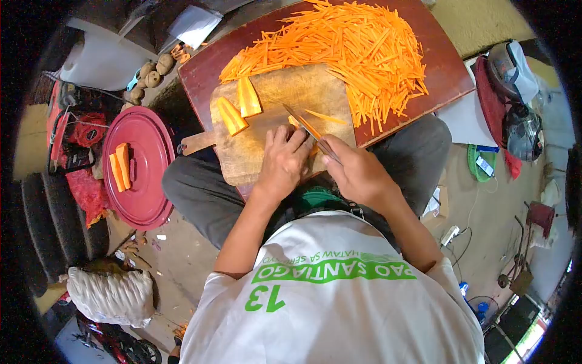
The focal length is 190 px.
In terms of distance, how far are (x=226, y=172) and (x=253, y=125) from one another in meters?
0.117

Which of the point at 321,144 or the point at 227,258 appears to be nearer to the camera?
the point at 321,144

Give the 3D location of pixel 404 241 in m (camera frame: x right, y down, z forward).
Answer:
(0.184, 0.088, 0.275)

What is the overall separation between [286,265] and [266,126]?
0.267 m

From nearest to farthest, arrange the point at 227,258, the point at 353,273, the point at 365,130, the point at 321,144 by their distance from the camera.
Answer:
the point at 353,273
the point at 321,144
the point at 227,258
the point at 365,130

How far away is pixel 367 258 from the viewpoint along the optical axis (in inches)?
9.70

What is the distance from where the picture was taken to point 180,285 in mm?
977

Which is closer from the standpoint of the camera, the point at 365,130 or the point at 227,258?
the point at 227,258

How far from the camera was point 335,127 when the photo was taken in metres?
0.360

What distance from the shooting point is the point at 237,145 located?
369 mm

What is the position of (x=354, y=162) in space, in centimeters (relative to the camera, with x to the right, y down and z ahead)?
(8.2, -4.1, 26.2)

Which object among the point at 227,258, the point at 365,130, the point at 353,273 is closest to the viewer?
the point at 353,273

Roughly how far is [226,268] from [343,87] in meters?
0.454

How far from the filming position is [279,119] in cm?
35.7

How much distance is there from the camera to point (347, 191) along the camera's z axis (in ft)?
0.906

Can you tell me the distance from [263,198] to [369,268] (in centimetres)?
21.7

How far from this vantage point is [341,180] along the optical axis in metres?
0.277

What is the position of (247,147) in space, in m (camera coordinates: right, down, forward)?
(-0.104, -0.090, 0.368)

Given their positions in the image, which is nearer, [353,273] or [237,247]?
[353,273]

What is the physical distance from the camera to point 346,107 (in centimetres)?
35.3

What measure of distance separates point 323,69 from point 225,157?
0.284m

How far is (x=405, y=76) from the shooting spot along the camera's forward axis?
297 mm

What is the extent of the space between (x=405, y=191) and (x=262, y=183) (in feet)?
1.052
